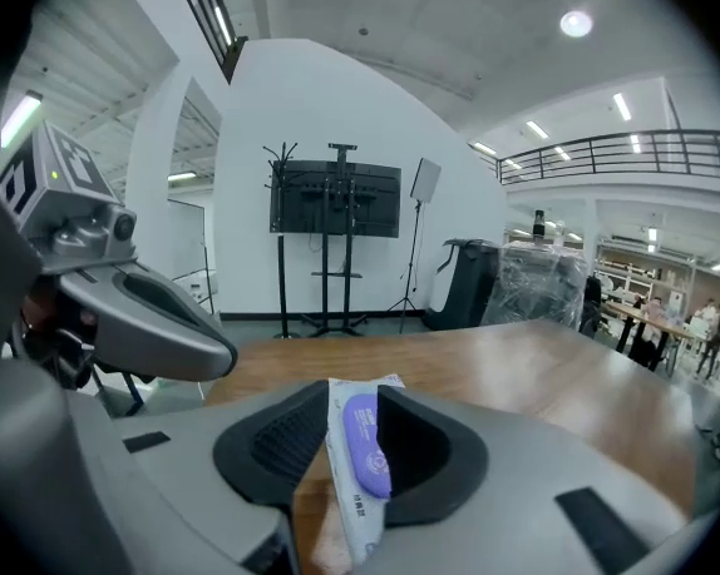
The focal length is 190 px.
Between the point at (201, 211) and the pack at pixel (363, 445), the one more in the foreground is the pack at pixel (363, 445).
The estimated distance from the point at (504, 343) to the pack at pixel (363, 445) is 41 cm.
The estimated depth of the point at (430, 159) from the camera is 195 cm.
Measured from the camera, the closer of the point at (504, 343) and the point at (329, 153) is the point at (504, 343).
